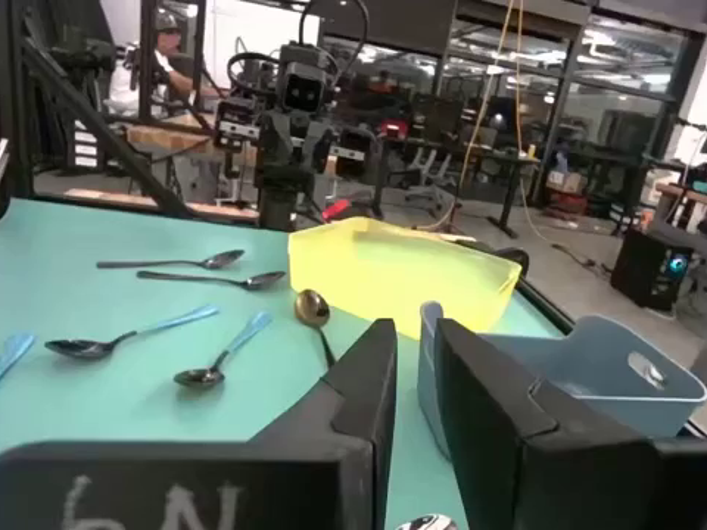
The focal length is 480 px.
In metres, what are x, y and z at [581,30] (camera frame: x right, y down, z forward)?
(2.140, -2.209, 4.351)

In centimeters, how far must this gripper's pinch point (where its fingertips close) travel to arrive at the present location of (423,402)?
30.4

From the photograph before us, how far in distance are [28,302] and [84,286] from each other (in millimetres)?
58

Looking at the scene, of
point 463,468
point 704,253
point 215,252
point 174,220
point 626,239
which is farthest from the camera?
point 626,239

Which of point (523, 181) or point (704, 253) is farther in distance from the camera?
point (523, 181)

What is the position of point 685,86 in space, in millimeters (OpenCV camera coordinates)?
(3203, -1726, 4403)

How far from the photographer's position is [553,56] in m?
4.414

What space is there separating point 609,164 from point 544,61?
1252 mm

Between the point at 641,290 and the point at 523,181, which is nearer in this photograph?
the point at 641,290

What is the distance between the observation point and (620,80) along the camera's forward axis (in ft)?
14.821

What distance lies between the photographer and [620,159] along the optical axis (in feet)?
15.164

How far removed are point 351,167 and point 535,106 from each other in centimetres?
456.3

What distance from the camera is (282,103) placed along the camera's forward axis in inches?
22.73

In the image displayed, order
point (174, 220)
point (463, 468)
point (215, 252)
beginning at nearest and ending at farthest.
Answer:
point (463, 468), point (215, 252), point (174, 220)

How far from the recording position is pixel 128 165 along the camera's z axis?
0.693 metres

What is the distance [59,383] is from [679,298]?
12.973 feet

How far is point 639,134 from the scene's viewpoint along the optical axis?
15.147 ft

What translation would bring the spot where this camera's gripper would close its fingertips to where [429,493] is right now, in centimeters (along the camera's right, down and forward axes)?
(3.5, 13.6, 21.1)

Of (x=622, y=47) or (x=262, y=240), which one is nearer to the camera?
(x=262, y=240)

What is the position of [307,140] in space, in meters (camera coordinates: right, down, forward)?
(-0.052, -0.142, 0.550)

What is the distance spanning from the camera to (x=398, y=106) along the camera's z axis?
4382 millimetres

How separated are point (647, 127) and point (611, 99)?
1.491 ft

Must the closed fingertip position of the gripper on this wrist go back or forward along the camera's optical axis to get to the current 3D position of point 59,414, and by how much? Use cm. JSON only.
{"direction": "forward", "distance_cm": 23.1}

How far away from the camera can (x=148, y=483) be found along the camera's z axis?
3.4cm

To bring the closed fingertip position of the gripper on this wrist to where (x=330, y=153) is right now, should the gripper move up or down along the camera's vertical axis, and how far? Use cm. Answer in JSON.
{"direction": "up", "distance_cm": 15.4}

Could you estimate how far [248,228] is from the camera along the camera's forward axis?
77.9 cm

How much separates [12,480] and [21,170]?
79.2 cm
